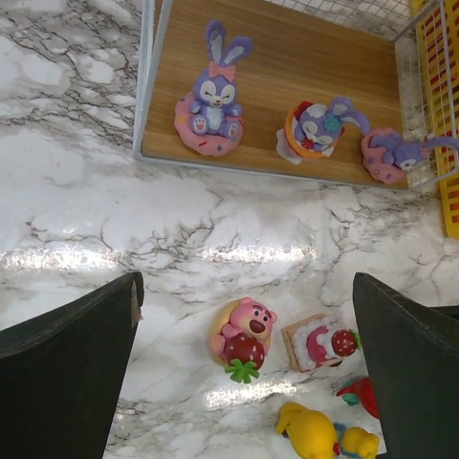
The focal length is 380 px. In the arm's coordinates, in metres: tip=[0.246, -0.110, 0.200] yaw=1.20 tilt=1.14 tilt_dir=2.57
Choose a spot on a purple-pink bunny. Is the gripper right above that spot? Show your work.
Purple-pink bunny: at (318, 129)
Where the gripper would land: (171, 301)
Error right in the image ≈ 0.100 m
Error up in the image ≈ 0.138 m
Image right, in the arm's axes = (cos(yaw), sin(yaw)) = (cos(1.20), sin(1.20)) = (0.362, 0.932)
Image up, in the arm's axes = (-sin(yaw), cos(yaw)) = (-0.932, 0.362)
Move = error right · image right + error up · image up = 0.100 · (0.362, 0.932) + 0.138 · (-0.932, 0.362) = (-0.092, 0.143) m
Target = tip + move = (0.246, -0.110) + (-0.092, 0.143) = (0.154, 0.033) m
Length of the move = √((-0.092)² + 0.143²) = 0.170 m
Lined up (within 0.02 m)? 0.170 ≥ 0.02, so no
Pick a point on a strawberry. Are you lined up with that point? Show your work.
Strawberry: at (244, 351)
Where the gripper would land: (171, 301)
Error right in the image ≈ 0.048 m
Error up in the image ≈ -0.039 m
Image right, in the arm's axes = (cos(yaw), sin(yaw)) = (cos(1.20), sin(1.20)) = (0.362, 0.932)
Image up, in the arm's axes = (-sin(yaw), cos(yaw)) = (-0.932, 0.362)
Move = error right · image right + error up · image up = 0.048 · (0.362, 0.932) + (-0.039) · (-0.932, 0.362) = (0.054, 0.031) m
Target = tip + move = (0.246, -0.110) + (0.054, 0.031) = (0.300, -0.079) m
Length of the move = √(0.054² + 0.031²) = 0.062 m
Lined up (within 0.02 m)? 0.062 ≥ 0.02, so no
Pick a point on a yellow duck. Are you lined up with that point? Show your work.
Yellow duck: at (310, 430)
Where the gripper would land: (171, 301)
Error right in the image ≈ 0.107 m
Error up in the image ≈ -0.102 m
Image right, in the arm's axes = (cos(yaw), sin(yaw)) = (cos(1.20), sin(1.20)) = (0.362, 0.932)
Image up, in the arm's axes = (-sin(yaw), cos(yaw)) = (-0.932, 0.362)
Move = error right · image right + error up · image up = 0.107 · (0.362, 0.932) + (-0.102) · (-0.932, 0.362) = (0.134, 0.063) m
Target = tip + move = (0.246, -0.110) + (0.134, 0.063) = (0.380, -0.047) m
Length of the move = √(0.134² + 0.063²) = 0.148 m
Lined up (within 0.02 m)? 0.148 ≥ 0.02, so no
